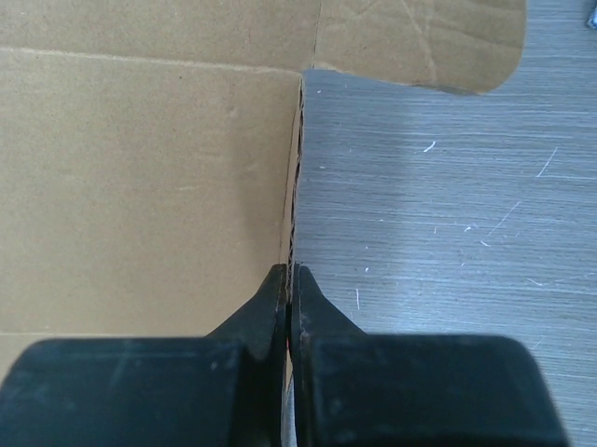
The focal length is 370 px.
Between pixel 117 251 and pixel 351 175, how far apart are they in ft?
0.61

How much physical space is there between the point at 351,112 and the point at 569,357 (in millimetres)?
259

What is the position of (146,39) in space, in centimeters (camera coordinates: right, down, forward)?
(-9.6, -12.3, 23.7)

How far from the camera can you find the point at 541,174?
0.29 meters

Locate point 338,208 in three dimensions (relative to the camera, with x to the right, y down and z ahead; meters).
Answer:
(0.037, -0.016, 0.301)

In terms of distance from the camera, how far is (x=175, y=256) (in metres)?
0.25

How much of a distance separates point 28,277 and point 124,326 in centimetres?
7.2

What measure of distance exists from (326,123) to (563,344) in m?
0.26

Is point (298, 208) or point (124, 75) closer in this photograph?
point (124, 75)

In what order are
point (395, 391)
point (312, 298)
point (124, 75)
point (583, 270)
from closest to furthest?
point (395, 391) < point (312, 298) < point (124, 75) < point (583, 270)

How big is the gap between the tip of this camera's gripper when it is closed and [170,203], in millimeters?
132

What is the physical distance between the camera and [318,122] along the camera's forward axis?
306 millimetres

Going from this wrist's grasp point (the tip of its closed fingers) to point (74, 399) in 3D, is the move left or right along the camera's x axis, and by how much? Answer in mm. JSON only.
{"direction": "left", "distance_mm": 17}

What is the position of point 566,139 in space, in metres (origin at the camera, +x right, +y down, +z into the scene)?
(0.218, -0.071, 0.289)

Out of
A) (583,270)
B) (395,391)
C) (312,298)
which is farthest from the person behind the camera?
(583,270)

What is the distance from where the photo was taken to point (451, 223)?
294mm

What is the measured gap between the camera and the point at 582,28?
292 millimetres

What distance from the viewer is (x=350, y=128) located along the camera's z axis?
11.96 inches

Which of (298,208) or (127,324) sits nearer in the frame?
(127,324)

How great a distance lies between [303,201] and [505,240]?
0.538 feet

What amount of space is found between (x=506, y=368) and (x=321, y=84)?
0.31 metres

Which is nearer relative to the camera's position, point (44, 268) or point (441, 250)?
point (44, 268)

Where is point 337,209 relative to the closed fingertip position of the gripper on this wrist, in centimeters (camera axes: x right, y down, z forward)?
(3.8, -3.3, 15.2)

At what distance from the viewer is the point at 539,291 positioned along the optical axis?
28.6cm

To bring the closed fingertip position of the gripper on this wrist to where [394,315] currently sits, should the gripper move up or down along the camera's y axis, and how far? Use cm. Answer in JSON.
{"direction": "down", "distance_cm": 5.3}

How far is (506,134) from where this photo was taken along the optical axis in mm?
293

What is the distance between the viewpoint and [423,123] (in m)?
0.30
